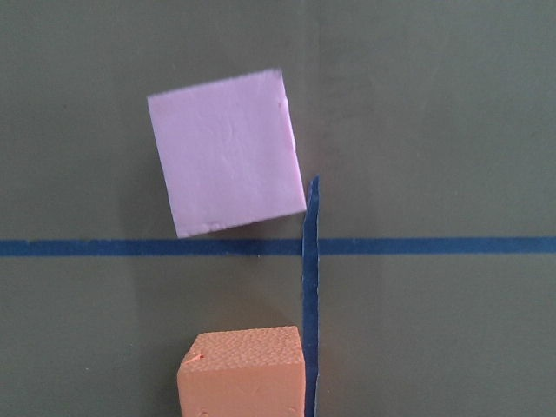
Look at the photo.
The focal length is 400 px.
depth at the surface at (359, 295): 10 inches
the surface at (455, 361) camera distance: 10 inches
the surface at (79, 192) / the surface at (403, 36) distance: 9 inches
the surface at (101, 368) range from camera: 10 inches
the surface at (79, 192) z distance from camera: 10 inches
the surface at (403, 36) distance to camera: 10 inches
